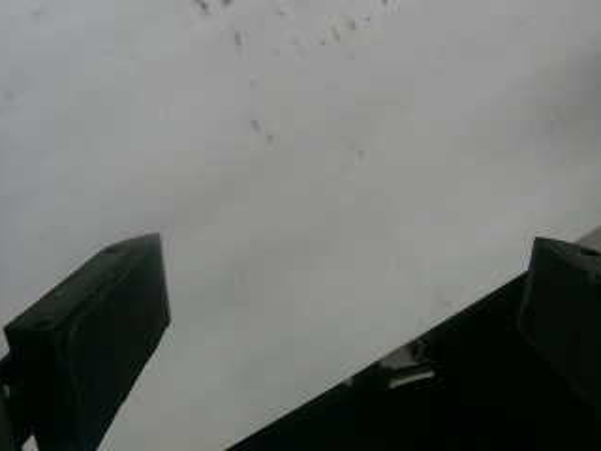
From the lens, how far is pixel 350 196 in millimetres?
264

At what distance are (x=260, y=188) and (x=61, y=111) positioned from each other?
11.6 centimetres

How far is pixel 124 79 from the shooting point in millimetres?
223

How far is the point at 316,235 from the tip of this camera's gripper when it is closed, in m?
0.15

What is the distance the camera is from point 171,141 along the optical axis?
9.17 inches

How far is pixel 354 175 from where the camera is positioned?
10.23 inches

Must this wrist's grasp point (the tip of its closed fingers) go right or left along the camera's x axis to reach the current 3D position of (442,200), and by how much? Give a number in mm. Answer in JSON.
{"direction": "right", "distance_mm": 88}

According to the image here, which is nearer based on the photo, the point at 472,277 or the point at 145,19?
the point at 145,19

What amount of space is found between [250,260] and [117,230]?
80 millimetres

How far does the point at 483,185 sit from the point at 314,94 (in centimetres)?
13.7

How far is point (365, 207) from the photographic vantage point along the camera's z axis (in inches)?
10.60

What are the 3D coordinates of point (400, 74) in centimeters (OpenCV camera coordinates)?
(6.2, -9.3, 25.0)

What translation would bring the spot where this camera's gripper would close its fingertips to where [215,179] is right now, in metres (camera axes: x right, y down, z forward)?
(-0.061, -0.035, 0.128)

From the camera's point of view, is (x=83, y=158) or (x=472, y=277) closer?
(x=83, y=158)

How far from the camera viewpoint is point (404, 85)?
0.829ft

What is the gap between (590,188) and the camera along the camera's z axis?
312 millimetres

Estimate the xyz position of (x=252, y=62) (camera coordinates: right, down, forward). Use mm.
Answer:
(-27, -93, 232)

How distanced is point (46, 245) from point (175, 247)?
71 mm

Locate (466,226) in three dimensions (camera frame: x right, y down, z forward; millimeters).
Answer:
(120, 1, 293)

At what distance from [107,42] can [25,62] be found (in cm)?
4.4

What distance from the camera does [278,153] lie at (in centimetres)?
24.5

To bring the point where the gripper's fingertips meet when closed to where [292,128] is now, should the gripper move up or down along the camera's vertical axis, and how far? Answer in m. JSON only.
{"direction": "up", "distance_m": 0.065}

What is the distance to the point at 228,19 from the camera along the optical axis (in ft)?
0.74

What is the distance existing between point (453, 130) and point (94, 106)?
0.716 ft
